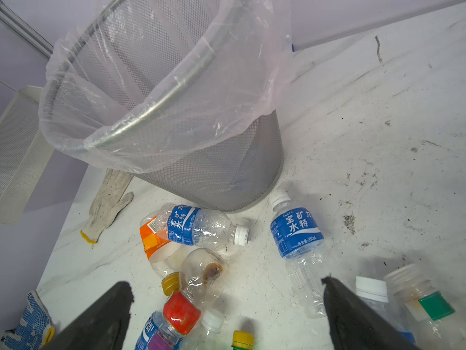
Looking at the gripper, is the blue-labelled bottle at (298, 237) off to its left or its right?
Right, I think.
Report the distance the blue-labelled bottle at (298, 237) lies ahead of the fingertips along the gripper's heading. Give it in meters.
Around 0.142 meters forward.
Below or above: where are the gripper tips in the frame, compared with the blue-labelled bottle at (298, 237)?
The gripper tips appear below the blue-labelled bottle at (298, 237) in the frame.
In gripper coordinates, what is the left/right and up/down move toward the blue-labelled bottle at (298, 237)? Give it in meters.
Go 0.101 meters right and 0.103 meters down.
